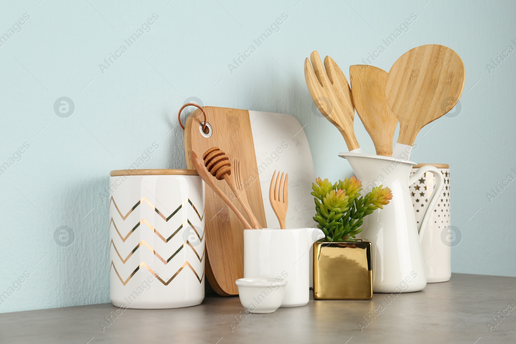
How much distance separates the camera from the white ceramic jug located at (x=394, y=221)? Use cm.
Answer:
88.7 cm
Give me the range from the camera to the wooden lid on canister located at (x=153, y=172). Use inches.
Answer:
30.3 in
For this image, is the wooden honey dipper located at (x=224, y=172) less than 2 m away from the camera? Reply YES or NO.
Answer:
YES
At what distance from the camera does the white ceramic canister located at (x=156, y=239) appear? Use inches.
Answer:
30.2 in
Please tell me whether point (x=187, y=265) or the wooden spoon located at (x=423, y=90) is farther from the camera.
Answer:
the wooden spoon located at (x=423, y=90)
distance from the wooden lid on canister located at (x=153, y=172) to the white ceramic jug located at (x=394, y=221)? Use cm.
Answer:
30.4 cm
